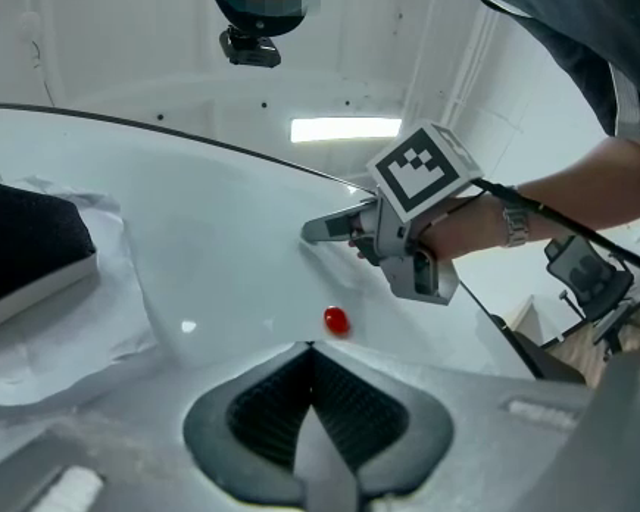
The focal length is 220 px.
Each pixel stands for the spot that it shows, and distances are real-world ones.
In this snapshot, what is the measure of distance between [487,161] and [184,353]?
10.938ft

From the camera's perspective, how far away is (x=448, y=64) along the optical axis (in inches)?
77.61

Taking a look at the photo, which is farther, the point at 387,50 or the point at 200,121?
the point at 387,50

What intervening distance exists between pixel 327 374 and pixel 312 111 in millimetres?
2799

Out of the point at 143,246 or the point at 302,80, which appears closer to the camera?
the point at 143,246

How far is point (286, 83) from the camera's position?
191.4 cm

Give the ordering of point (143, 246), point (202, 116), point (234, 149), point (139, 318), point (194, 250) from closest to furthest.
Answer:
point (139, 318), point (143, 246), point (194, 250), point (234, 149), point (202, 116)

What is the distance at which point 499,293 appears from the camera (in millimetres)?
2629

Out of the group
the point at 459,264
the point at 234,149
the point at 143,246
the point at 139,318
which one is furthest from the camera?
the point at 459,264

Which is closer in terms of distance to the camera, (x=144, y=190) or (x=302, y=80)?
(x=144, y=190)

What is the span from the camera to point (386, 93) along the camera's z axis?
2467 millimetres

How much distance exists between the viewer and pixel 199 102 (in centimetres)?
167.4

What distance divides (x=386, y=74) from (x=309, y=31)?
3.921 ft

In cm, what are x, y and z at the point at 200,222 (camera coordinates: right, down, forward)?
(-12.8, -3.4, 21.7)

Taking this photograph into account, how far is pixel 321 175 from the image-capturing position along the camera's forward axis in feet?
1.89

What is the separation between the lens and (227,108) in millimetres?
1848

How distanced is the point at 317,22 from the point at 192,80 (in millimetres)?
1405

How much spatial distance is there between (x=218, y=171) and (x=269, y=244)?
0.17 meters

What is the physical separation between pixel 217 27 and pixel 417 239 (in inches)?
96.97

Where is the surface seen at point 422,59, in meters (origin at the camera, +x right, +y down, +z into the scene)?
(1.228, -2.175, 1.843)

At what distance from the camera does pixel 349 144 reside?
2.77 meters

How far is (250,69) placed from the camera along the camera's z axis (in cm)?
166.6

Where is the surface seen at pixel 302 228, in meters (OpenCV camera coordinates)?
(-0.023, -0.036, 0.293)
